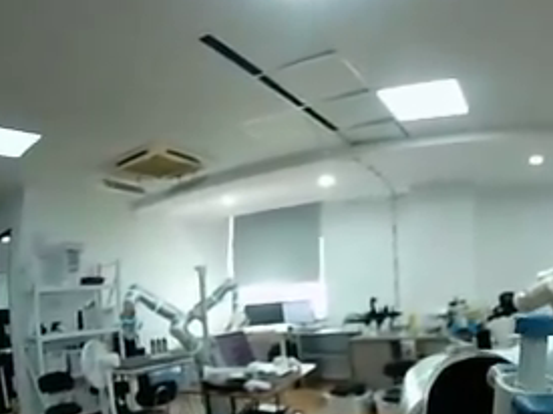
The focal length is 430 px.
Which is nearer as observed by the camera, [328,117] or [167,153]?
[328,117]

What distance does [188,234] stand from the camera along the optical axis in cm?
643.6

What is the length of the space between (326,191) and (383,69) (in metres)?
2.834

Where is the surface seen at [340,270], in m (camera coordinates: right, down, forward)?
(0.848, 0.835, 5.529)

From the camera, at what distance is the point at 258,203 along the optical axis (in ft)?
19.427

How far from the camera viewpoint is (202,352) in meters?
2.913

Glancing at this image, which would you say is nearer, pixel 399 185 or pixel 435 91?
pixel 435 91

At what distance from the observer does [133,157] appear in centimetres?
413.5

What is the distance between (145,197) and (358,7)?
406.7 centimetres

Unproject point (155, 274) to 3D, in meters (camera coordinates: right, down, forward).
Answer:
(-1.698, 0.814, 5.742)

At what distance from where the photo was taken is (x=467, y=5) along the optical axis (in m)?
1.932

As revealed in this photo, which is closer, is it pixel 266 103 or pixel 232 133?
pixel 266 103

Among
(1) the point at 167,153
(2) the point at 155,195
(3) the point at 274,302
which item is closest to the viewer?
(1) the point at 167,153

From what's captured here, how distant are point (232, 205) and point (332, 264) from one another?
162.9cm

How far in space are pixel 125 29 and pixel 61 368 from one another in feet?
11.264

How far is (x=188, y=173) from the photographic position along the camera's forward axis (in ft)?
15.669

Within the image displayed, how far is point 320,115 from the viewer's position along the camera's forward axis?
11.528ft

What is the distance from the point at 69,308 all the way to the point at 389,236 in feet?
13.141

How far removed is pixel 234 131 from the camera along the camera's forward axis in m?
3.784

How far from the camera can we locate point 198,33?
2.314 m

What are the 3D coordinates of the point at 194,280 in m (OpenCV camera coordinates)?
(-1.261, 1.019, 6.319)

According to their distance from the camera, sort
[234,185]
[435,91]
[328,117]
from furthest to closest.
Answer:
[234,185]
[328,117]
[435,91]

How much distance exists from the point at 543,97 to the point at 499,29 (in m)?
1.042
